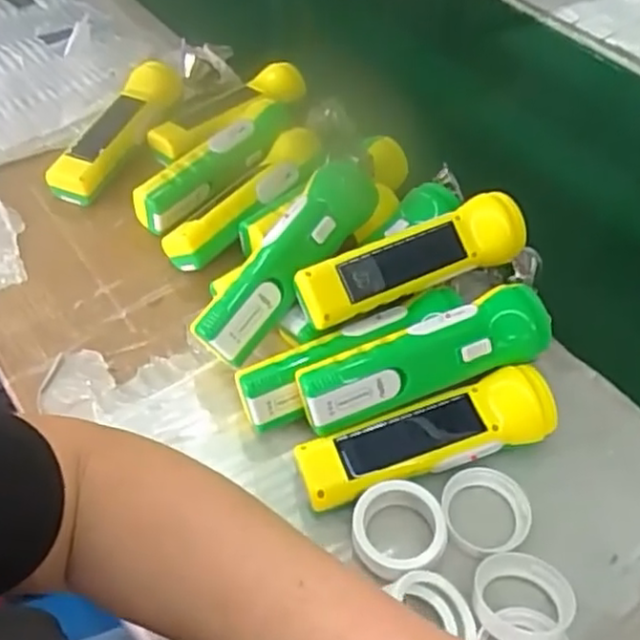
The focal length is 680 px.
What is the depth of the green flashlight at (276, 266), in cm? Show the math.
Edges: (365, 169), (207, 348)
True span ≈ 16.7 cm
Apparent span = sqrt((365 - 207)^2 + (348 - 169)^2) = 239 px
Distance from the camera = focal length * true span / apparent span = 680 * 16.7 / 239 = 47.5 cm
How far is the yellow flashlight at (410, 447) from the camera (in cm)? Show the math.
Edges: (300, 476), (553, 393)
True span ≈ 16.6 cm
Apparent span = sqrt((553 - 300)^2 + (476 - 393)^2) = 266 px
Distance from the camera = focal length * true span / apparent span = 680 * 16.6 / 266 = 42.4 cm
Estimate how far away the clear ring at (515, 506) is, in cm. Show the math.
Edges: (442, 512), (532, 512)
True span ≈ 5.4 cm
Apparent span = 532 - 442 = 90 px
Distance from the camera = focal length * true span / apparent span = 680 * 5.4 / 90 = 40.8 cm
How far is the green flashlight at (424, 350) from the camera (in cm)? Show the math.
Edges: (302, 402), (549, 313)
True span ≈ 16.6 cm
Apparent span = sqrt((549 - 302)^2 + (402 - 313)^2) = 263 px
Distance from the camera = focal length * true span / apparent span = 680 * 16.6 / 263 = 42.9 cm
